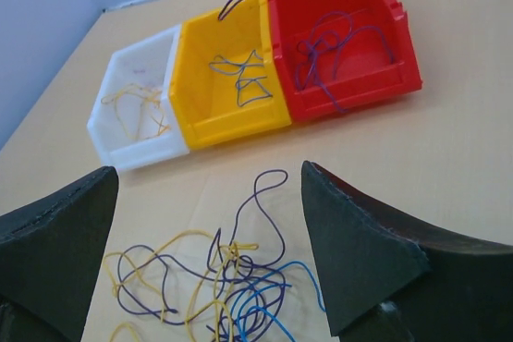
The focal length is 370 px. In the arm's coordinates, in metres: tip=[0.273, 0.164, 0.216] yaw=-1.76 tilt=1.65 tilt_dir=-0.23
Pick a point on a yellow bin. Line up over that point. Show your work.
Yellow bin: pixel (199, 116)
Where the gripper would land: (338, 314)
Gap right in the image ≈ -0.101 m
Gap up in the image ≈ 0.220 m
Image right, in the arm's axes = (cos(yaw), sin(yaw)) = (cos(-1.76), sin(-1.76)) = (-0.188, -0.982)
Image up, in the arm's axes = (-sin(yaw), cos(yaw)) = (0.982, -0.188)
Move = gap right * image right + gap up * image up = -0.101 * (-0.188, -0.982) + 0.220 * (0.982, -0.188) = (0.235, 0.058) m
Goal = tip + move = (0.273, 0.164) + (0.235, 0.058) = (0.508, 0.222) m
Distance to move = sqrt(0.235^2 + 0.058^2) = 0.242 m
Lined up to begin with (within 0.02 m)? 0.242 >= 0.02, so no
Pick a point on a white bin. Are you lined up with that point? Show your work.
White bin: pixel (125, 135)
Where the gripper would land: (338, 314)
Gap right in the image ≈ -0.218 m
Gap up in the image ≈ 0.245 m
Image right, in the arm's axes = (cos(yaw), sin(yaw)) = (cos(-1.76), sin(-1.76)) = (-0.188, -0.982)
Image up, in the arm's axes = (-sin(yaw), cos(yaw)) = (0.982, -0.188)
Move = gap right * image right + gap up * image up = -0.218 * (-0.188, -0.982) + 0.245 * (0.982, -0.188) = (0.282, 0.168) m
Goal = tip + move = (0.273, 0.164) + (0.282, 0.168) = (0.555, 0.332) m
Distance to move = sqrt(0.282^2 + 0.168^2) = 0.328 m
Lined up (within 0.02 m)? 0.328 >= 0.02, so no
